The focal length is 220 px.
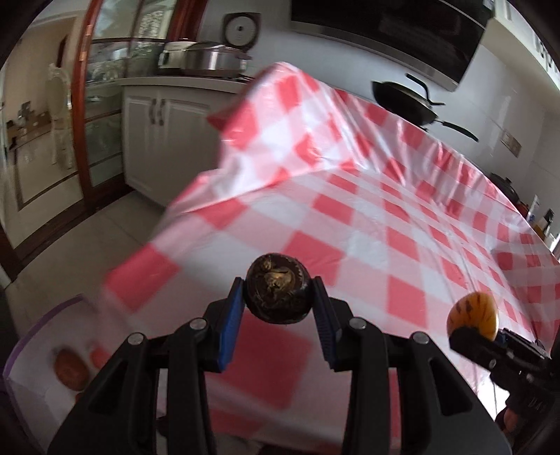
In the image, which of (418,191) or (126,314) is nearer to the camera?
(126,314)

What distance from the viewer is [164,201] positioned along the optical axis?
41.16 inches

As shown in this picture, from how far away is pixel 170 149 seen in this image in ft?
2.768

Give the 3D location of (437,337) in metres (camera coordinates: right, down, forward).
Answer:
(0.161, 0.109, 0.154)

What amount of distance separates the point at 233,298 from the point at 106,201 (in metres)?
1.529

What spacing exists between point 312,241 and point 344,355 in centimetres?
16.1

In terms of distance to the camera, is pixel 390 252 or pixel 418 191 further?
pixel 418 191

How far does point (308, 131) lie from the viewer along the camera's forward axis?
1.121 feet

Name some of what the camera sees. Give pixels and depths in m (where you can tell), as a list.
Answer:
- tiled floor [70,238]
- clear purple-rimmed container [32,343]
- blurred orange-brown fruit [70,368]
- black pan [406,102]: 0.563 m
- dark brown round fruit [277,288]: 0.105 m
- red-and-white checked tablecloth [368,217]: 0.299 m

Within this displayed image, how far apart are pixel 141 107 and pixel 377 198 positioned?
3.638 feet

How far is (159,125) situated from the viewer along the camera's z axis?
0.793 meters

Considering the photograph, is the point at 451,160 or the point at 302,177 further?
the point at 451,160

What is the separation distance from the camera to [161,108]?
739mm

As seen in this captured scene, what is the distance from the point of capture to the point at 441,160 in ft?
1.412

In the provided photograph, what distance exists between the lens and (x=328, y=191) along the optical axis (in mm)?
329

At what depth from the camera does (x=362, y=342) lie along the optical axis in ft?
0.212

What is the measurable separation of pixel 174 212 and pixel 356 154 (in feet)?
1.421

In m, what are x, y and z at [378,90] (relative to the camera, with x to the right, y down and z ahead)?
(0.374, -0.526, 0.620)
